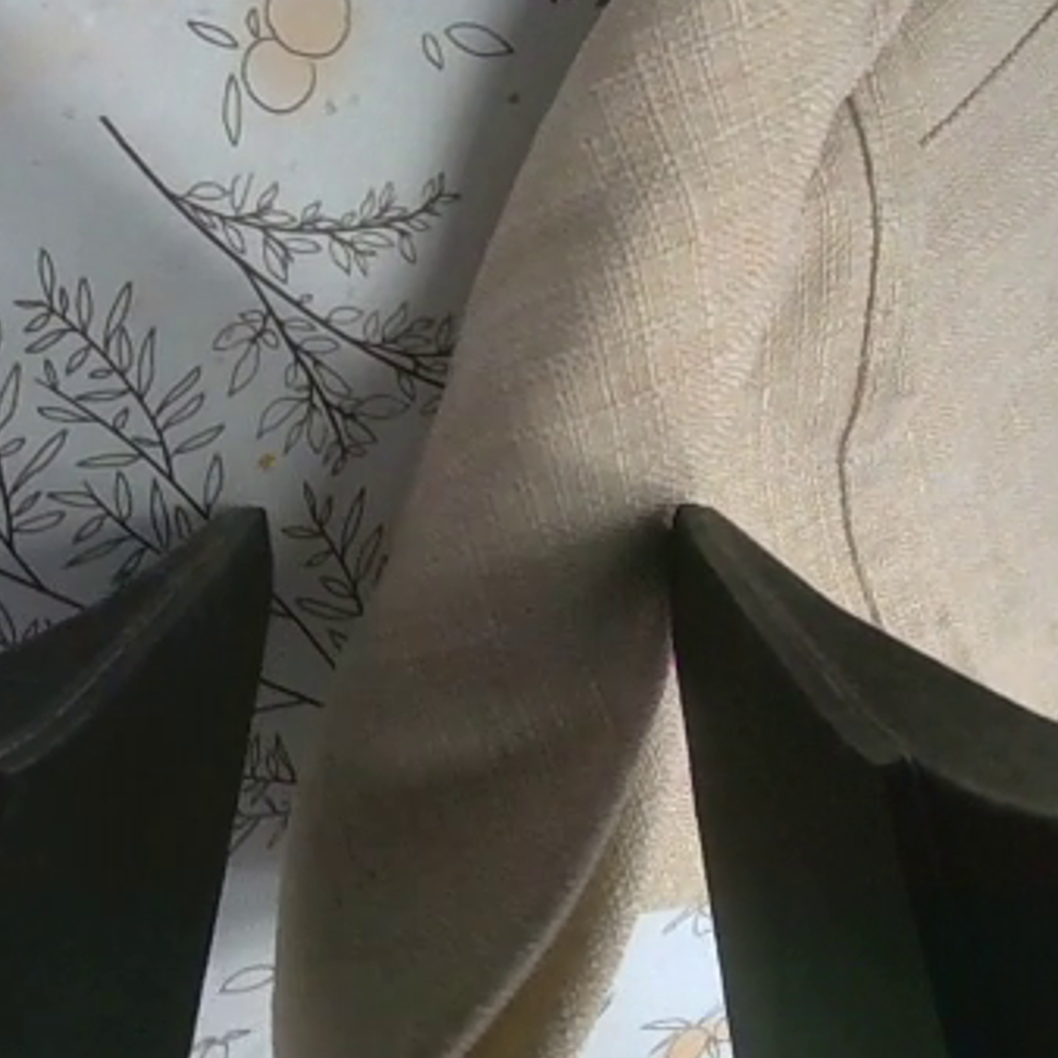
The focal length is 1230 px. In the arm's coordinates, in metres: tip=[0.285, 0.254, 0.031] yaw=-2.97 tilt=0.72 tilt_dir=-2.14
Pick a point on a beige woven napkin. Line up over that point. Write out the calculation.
Beige woven napkin: pixel (971, 233)
Where the gripper would land: (465, 538)
Offset right in the image: about 0.104 m
Offset up in the image: about 0.022 m
Image right, in the arm's axes = (cos(yaw), sin(yaw)) = (cos(-2.97), sin(-2.97)) = (-0.985, -0.171)
Image up, in the arm's axes = (-sin(yaw), cos(yaw)) = (0.171, -0.985)
Move = offset right * image right + offset up * image up = 0.104 * (-0.985, -0.171) + 0.022 * (0.171, -0.985) = (-0.099, -0.039) m
Goal = tip + move = (0.285, 0.254) + (-0.099, -0.039) = (0.186, 0.215) m
Distance to move = sqrt((-0.099)^2 + (-0.039)^2) = 0.106 m
Lined up to begin with (within 0.02 m)? 0.106 >= 0.02, so no
